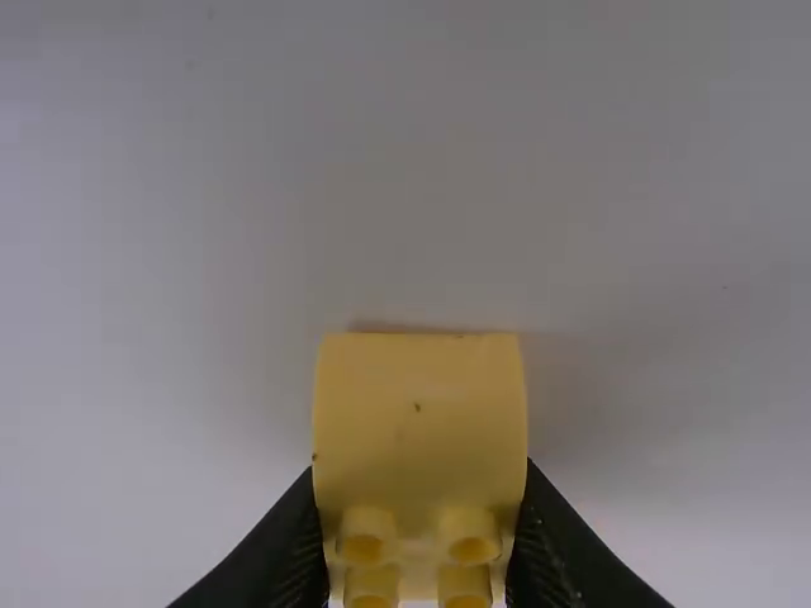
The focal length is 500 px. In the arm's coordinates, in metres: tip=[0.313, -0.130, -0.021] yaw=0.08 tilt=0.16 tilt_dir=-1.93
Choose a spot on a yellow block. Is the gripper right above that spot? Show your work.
Yellow block: at (418, 424)
Where the gripper would land: (418, 488)
Gap right in the picture ≈ 0.001 m
Gap up in the picture ≈ 0.027 m
Picture right, in the arm's axes = (cos(yaw), sin(yaw)) = (cos(0.08), sin(0.08)) = (0.997, 0.080)
Picture up, in the arm's axes = (-sin(yaw), cos(yaw)) = (-0.080, 0.997)
Move = gap right × picture right + gap up × picture up = 0.001 × (0.997, 0.080) + 0.027 × (-0.080, 0.997) = (-0.001, 0.027) m
Target = tip + move = (0.313, -0.130) + (-0.001, 0.027) = (0.312, -0.103) m
Length of the move = √((-0.001)² + 0.027²) = 0.027 m
Lined up (within 0.02 m)? 0.027 ≥ 0.02, so no
